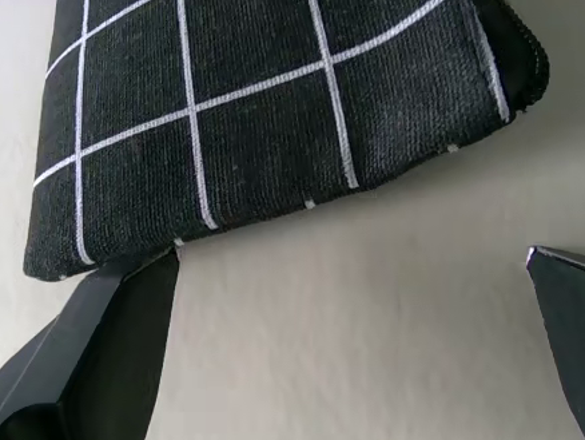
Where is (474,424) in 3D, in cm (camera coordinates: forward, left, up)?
(9.7, -3.5, -3.9)

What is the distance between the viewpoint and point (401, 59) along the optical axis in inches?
4.51

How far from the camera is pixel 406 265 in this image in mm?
113

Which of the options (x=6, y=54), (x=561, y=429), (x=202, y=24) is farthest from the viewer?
(x=6, y=54)

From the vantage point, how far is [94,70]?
15.2 centimetres

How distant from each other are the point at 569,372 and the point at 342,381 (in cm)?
4.5

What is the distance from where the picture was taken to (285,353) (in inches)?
4.63

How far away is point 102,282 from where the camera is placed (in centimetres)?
8.3

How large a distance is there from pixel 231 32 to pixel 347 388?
91 millimetres

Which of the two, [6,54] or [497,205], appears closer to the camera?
[497,205]

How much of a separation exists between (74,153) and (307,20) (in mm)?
71

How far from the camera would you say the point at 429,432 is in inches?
3.94

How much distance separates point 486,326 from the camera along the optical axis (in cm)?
10.3

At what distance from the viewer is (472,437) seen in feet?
0.317

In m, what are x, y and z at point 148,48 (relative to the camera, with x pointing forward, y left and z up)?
(0.145, 0.039, 0.046)

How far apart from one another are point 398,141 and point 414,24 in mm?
26

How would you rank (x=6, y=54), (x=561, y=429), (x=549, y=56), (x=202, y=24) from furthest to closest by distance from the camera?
(x=6, y=54)
(x=202, y=24)
(x=549, y=56)
(x=561, y=429)

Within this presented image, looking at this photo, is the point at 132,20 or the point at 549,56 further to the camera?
the point at 132,20

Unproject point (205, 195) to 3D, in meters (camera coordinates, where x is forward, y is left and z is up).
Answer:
(0.126, 0.021, 0.006)

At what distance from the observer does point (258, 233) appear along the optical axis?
12.9cm

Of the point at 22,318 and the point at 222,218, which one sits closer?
the point at 222,218

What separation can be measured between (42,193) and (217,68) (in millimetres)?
60
